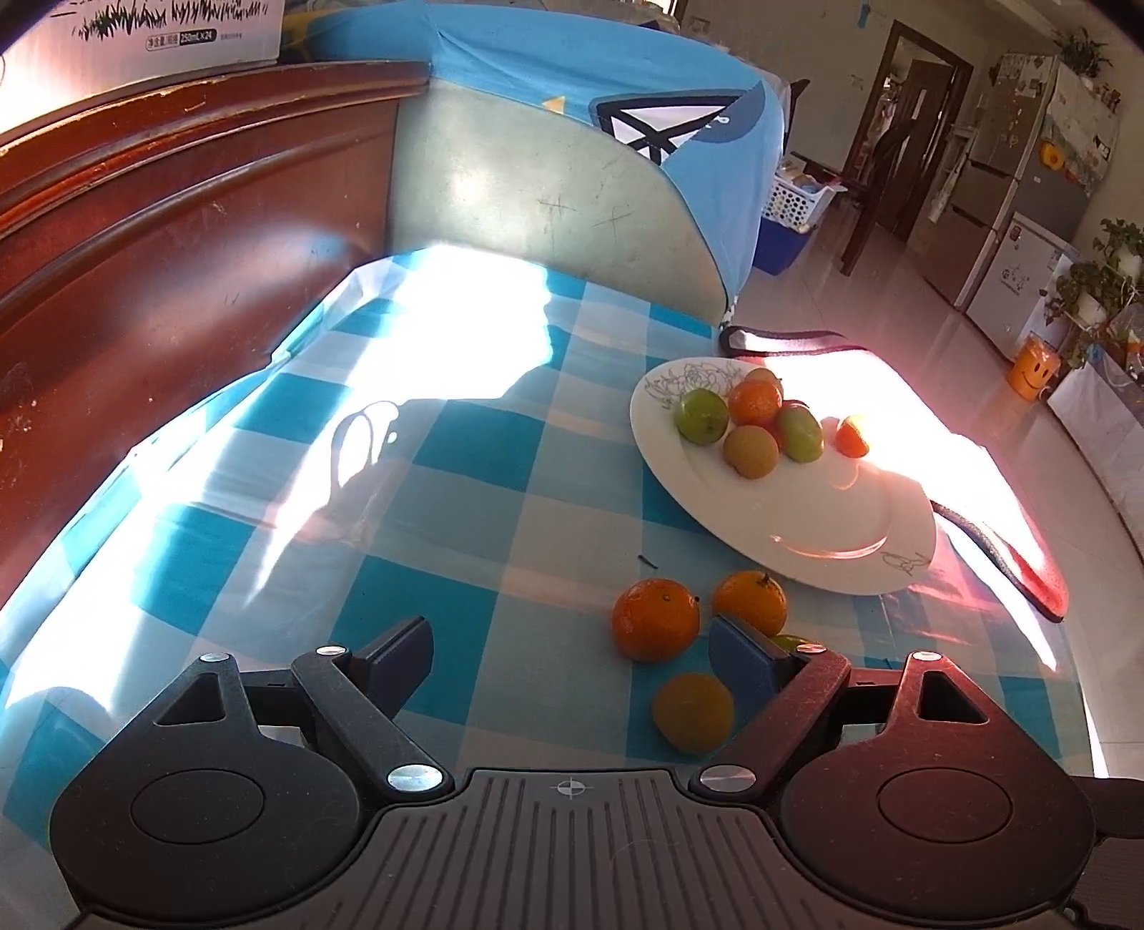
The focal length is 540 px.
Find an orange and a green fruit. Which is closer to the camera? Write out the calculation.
Orange: at (657, 612), depth ~ 18.7 cm
Green fruit: at (701, 415), depth ~ 28.0 cm
Compare the depths: 18.7 < 28.0
Answer: orange
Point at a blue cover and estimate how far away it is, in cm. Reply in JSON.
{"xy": [621, 79], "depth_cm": 31.1}
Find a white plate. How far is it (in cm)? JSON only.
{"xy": [840, 524], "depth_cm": 27.1}
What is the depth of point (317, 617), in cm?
18.0
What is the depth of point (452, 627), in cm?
19.1
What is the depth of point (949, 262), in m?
2.38
